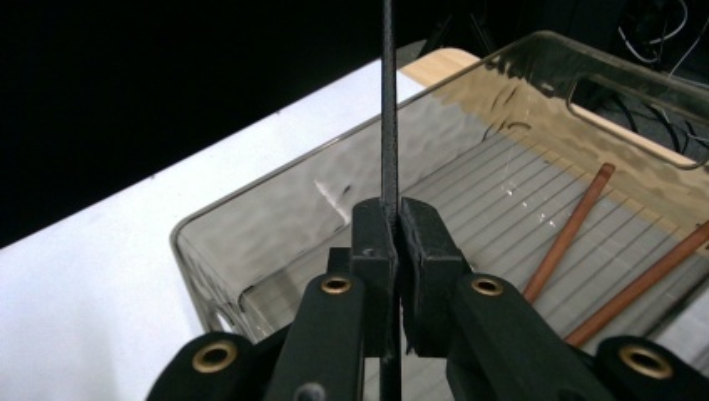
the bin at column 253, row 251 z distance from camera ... 215 millimeters
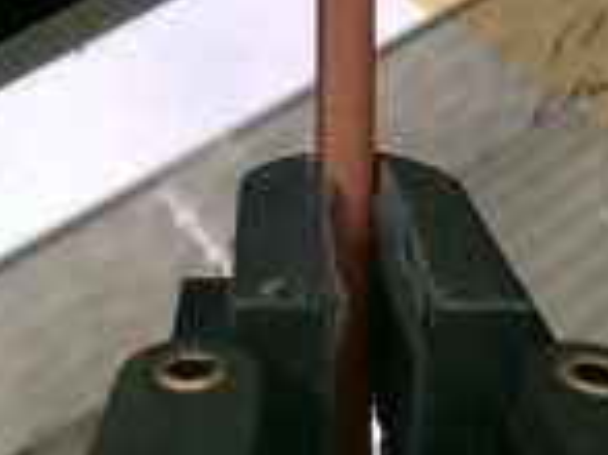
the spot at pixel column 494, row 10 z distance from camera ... 271 millimeters
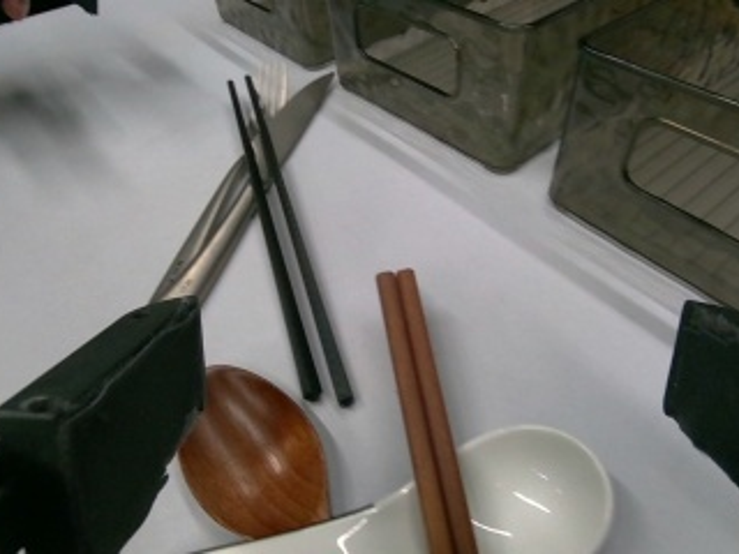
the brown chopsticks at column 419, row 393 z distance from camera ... 162 millimeters
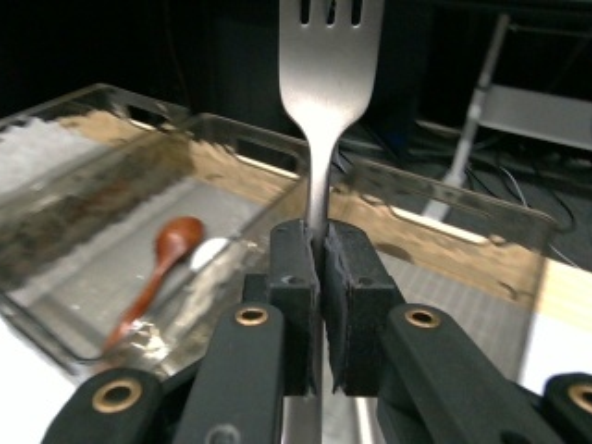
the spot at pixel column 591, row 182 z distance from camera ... 1653 millimeters
